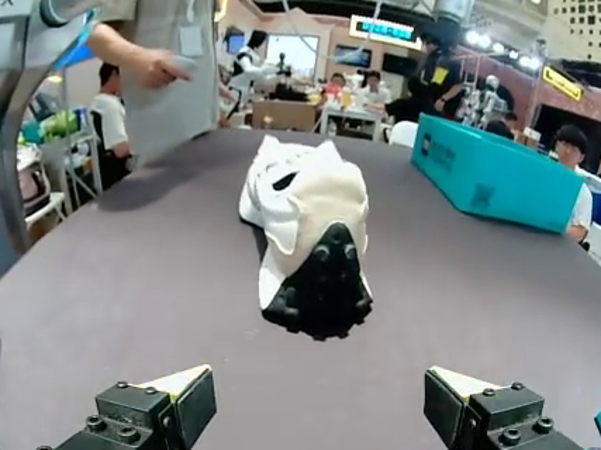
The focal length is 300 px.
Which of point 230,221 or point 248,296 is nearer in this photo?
point 248,296

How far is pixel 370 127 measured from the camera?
9.101 feet

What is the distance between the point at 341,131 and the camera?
9.236 feet

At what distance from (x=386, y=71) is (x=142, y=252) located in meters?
6.522

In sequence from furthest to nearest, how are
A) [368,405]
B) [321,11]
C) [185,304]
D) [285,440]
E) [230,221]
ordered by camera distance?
[321,11] → [230,221] → [185,304] → [368,405] → [285,440]

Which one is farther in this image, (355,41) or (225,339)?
(355,41)

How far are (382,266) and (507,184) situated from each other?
1.119 feet

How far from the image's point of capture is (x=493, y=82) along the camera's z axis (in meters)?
3.620

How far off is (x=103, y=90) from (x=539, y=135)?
6.141 m

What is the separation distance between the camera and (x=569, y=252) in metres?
0.394

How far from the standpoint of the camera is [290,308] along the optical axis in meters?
0.216

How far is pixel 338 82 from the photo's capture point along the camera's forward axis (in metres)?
3.294

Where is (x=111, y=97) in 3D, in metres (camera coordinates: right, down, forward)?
(-1.096, -0.776, 1.359)

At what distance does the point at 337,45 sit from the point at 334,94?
3.877 metres

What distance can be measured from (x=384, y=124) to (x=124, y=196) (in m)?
2.593

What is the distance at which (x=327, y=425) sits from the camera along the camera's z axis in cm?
14.6

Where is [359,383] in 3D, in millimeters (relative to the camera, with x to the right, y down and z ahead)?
(39, 105, 175)

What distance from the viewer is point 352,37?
5531mm

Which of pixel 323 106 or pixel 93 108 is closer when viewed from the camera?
pixel 93 108

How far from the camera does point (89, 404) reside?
13.2 centimetres

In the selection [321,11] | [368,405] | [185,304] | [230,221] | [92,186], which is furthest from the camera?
[321,11]

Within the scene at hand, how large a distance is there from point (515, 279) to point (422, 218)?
0.567 ft

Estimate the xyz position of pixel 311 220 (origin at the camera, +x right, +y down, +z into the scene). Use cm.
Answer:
(0.7, -0.3, 19.4)
